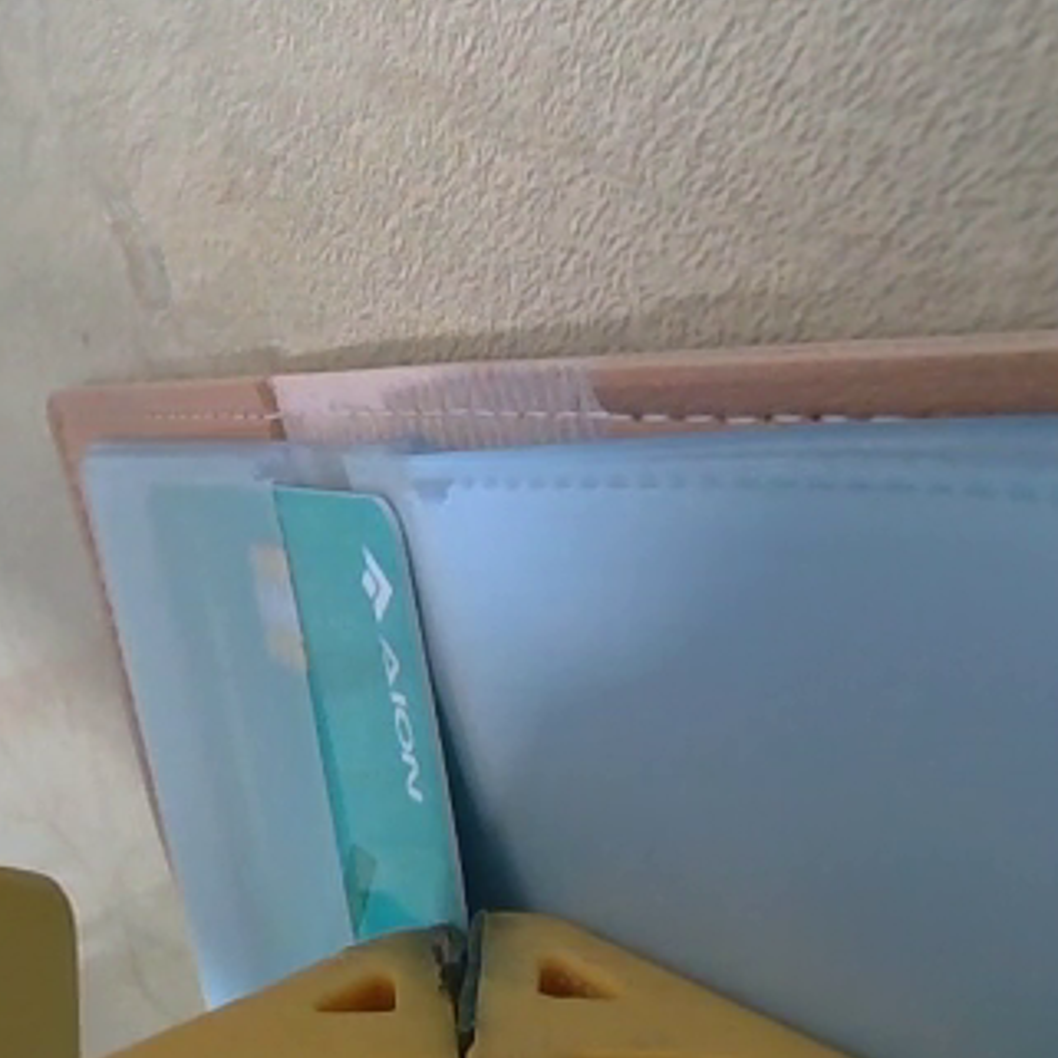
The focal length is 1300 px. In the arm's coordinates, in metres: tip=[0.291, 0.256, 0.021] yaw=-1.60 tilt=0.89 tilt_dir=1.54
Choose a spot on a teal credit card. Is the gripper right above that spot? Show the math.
Teal credit card: at (367, 674)
Where the gripper would land: (596, 910)
Gap right in the picture ~ -0.019 m
Gap up in the picture ~ 0.015 m
Picture right, in the arm's axes = (cos(yaw), sin(yaw)) = (cos(-1.60), sin(-1.60)) = (-0.029, -1.000)
Picture up, in the arm's axes = (-sin(yaw), cos(yaw)) = (1.000, -0.029)
Move = gap right * picture right + gap up * picture up = -0.019 * (-0.029, -1.000) + 0.015 * (1.000, -0.029) = (0.016, 0.019) m
Target = tip + move = (0.291, 0.256) + (0.016, 0.019) = (0.307, 0.275) m
Distance to move = sqrt(0.016**2 + 0.019**2) = 0.025 m
Lined up (within 0.02 m)? 0.025 >= 0.02, so no
